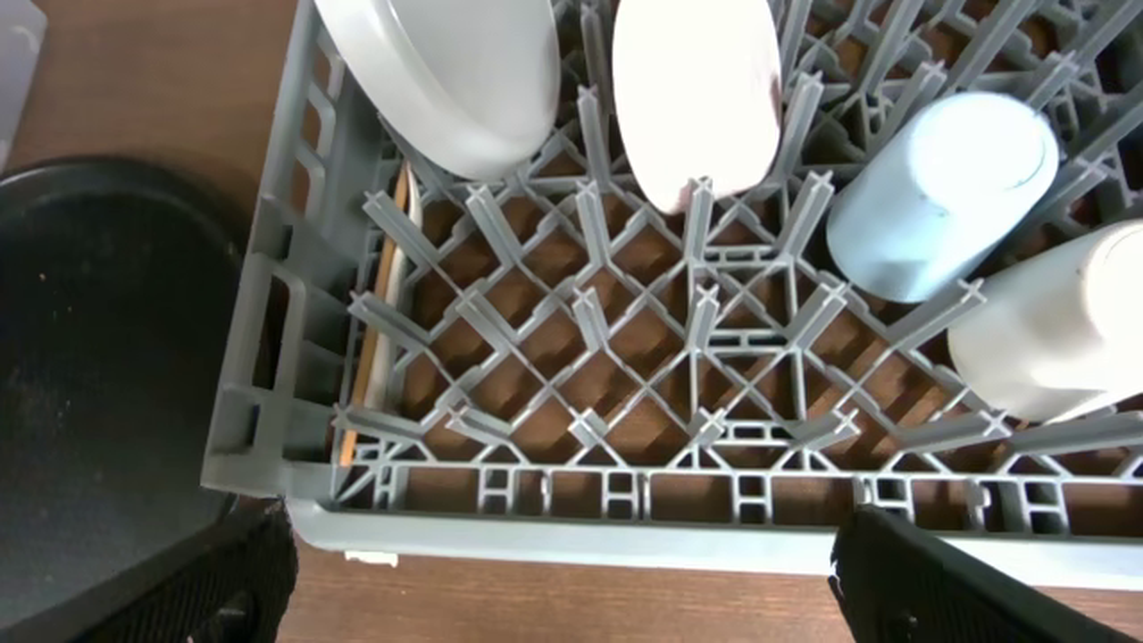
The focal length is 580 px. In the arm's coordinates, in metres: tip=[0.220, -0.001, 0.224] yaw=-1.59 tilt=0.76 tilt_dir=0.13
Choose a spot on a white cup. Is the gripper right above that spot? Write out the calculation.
White cup: pixel (1063, 331)
Going straight down, the gripper lands at: (625, 518)
Offset right in the image ≈ 0.174 m
Offset up in the image ≈ 0.069 m
Image right, in the arm's axes = (cos(yaw), sin(yaw)) = (cos(-1.59), sin(-1.59)) = (-0.019, -1.000)
Image up, in the arm's axes = (-sin(yaw), cos(yaw)) = (1.000, -0.019)
Move = offset right × image right + offset up × image up = 0.174 × (-0.019, -1.000) + 0.069 × (1.000, -0.019) = (0.066, -0.175) m
Target = tip + move = (0.220, -0.001) + (0.066, -0.175) = (0.286, -0.176) m
Length of the move = √(0.066² + (-0.175)²) = 0.187 m
Lined up (within 0.02 m)? 0.187 ≥ 0.02, so no
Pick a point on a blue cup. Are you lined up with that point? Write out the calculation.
Blue cup: pixel (938, 197)
Going straight down, the gripper lands at: (625, 518)
Offset right in the image ≈ 0.133 m
Offset up in the image ≈ 0.123 m
Image right, in the arm's axes = (cos(yaw), sin(yaw)) = (cos(-1.59), sin(-1.59)) = (-0.019, -1.000)
Image up, in the arm's axes = (-sin(yaw), cos(yaw)) = (1.000, -0.019)
Move = offset right × image right + offset up × image up = 0.133 × (-0.019, -1.000) + 0.123 × (1.000, -0.019) = (0.120, -0.135) m
Target = tip + move = (0.220, -0.001) + (0.120, -0.135) = (0.340, -0.136) m
Length of the move = √(0.120² + (-0.135)²) = 0.181 m
Lined up (within 0.02 m)? 0.181 ≥ 0.02, so no
